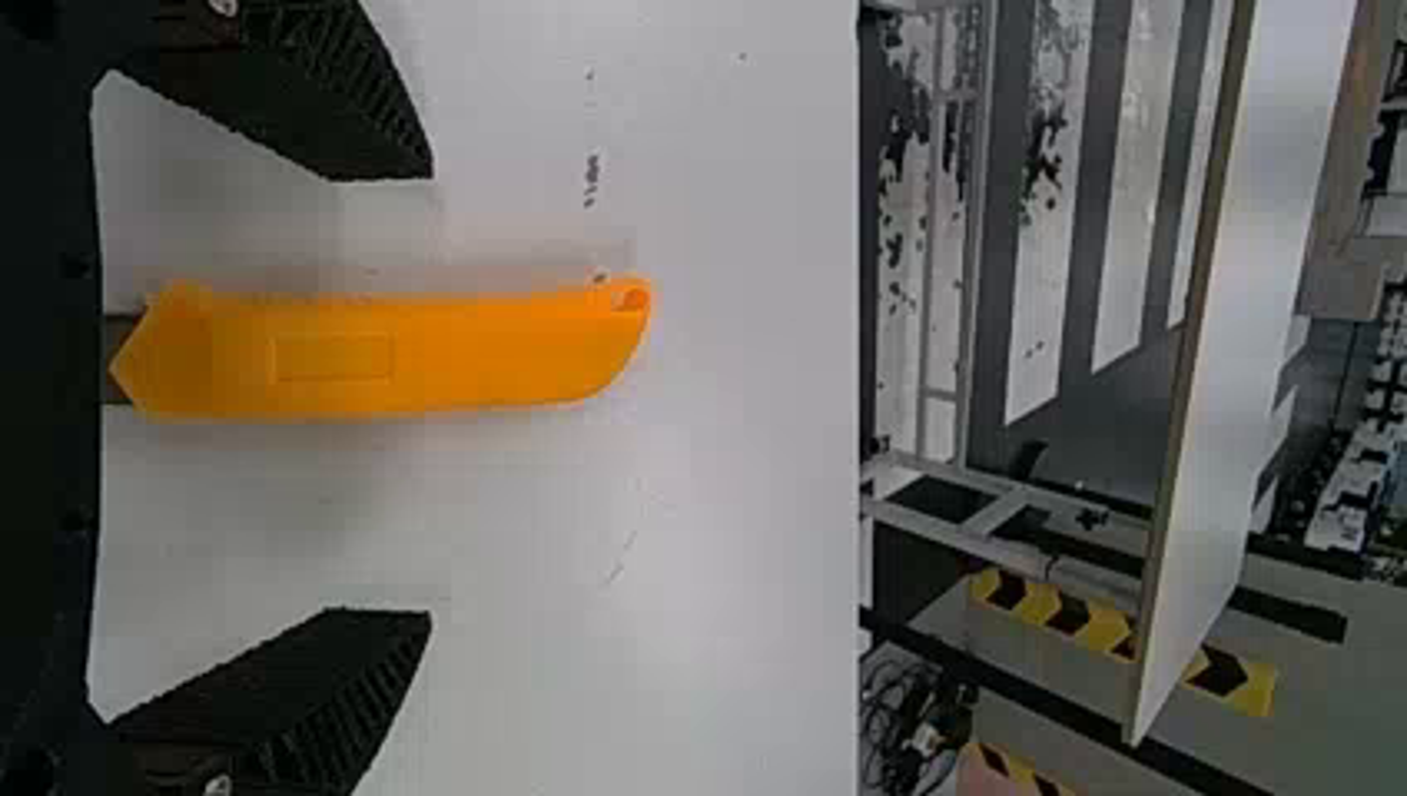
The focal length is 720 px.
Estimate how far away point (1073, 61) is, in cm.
211.8
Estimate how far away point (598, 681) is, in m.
0.26
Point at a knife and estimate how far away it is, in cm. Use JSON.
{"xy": [396, 353], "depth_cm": 17.0}
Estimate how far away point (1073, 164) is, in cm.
225.8
